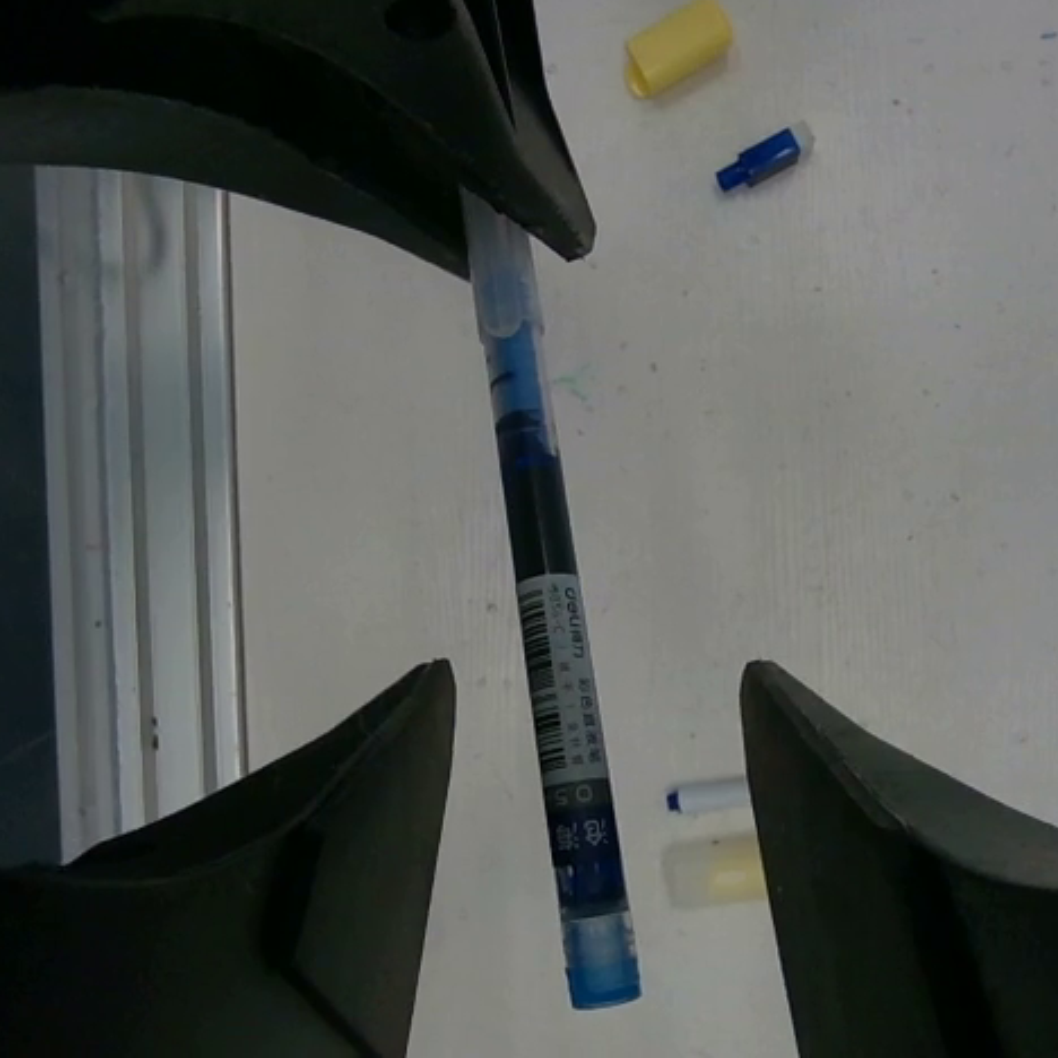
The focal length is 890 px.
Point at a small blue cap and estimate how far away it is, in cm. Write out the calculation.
Pixel: (600, 950)
Opposite edges: (595, 920), (607, 1007)
Span in pixels = √((607 - 595)² + (1007 - 920)²) = 88 px
Real span ≈ 1.0 cm
Depth = focal length × real span / span in pixels = 890 × 1.0 / 88 = 10.1 cm
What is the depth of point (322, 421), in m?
0.390
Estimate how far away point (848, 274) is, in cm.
36.3
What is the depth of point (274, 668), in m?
0.395
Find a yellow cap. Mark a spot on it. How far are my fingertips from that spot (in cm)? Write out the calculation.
Where the fingertips would meet: pixel (597, 636), depth ≈ 14.9 cm
Yellow cap: pixel (690, 39), depth ≈ 35.1 cm
Ahead = object depth - fingertip depth = 35.1 - 14.9 = 20.2 cm
Right of the fingertips ≈ 3.5 cm
Down from the fingertips ≈ -21.3 cm
Distance = √(ahead² + right² + down²) = √(20.2² + 3.5² + (-21.3)²) = 29.6 cm
